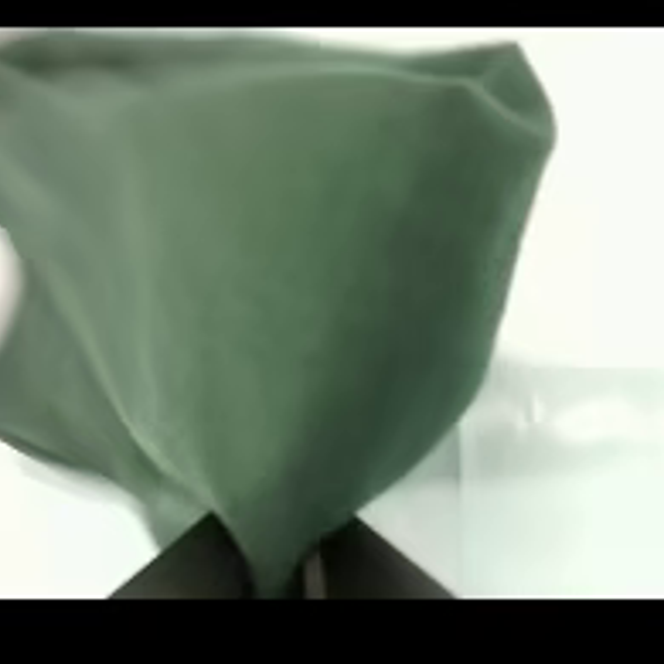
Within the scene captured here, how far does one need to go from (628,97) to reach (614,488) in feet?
0.344

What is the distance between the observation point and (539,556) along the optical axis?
243mm

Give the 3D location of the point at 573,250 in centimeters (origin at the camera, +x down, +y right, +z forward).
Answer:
(-2.2, 6.4, 21.6)

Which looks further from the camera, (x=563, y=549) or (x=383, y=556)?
(x=563, y=549)

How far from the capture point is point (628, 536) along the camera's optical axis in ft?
0.741

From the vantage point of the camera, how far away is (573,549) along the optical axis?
0.775 ft

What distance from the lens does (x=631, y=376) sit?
215 mm

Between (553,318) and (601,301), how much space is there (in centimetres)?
1.4

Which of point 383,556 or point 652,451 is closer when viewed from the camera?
point 383,556

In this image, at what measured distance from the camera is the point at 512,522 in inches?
9.71

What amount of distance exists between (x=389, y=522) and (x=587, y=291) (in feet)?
0.357

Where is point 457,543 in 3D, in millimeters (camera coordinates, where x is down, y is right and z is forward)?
(70, 41, 260)

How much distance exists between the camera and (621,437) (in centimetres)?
22.0

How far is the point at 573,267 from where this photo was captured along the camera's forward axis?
217mm

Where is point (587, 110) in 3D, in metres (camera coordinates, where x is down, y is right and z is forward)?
(-0.057, 0.065, 0.210)

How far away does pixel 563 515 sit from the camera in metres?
0.236

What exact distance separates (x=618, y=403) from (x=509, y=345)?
3.4cm

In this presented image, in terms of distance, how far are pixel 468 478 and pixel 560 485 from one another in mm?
30

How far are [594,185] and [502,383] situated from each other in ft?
0.206

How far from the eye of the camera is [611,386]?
0.219 meters
